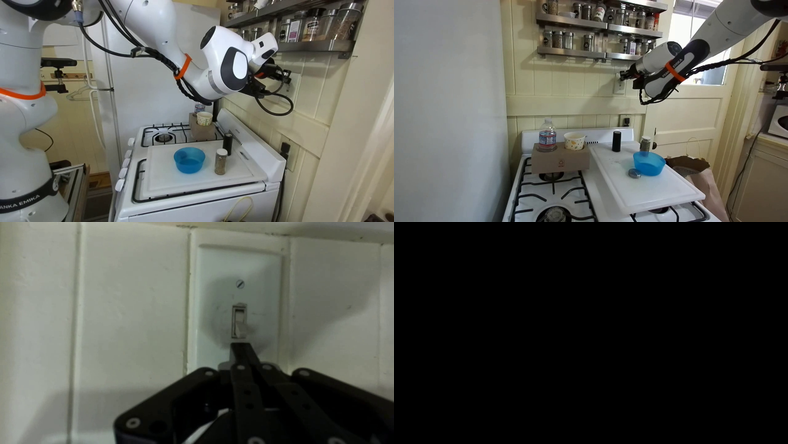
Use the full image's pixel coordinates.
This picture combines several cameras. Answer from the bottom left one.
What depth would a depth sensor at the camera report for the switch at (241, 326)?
17.7 centimetres
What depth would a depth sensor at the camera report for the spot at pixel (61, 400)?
16.3 centimetres
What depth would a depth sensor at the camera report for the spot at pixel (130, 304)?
17.1 centimetres
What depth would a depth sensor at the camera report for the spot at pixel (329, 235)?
18.6 centimetres
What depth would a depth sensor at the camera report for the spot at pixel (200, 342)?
17.4 centimetres
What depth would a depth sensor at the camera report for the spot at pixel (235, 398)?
9.3 centimetres
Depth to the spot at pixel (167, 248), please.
17.5 centimetres
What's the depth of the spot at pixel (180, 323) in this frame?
17.5 centimetres
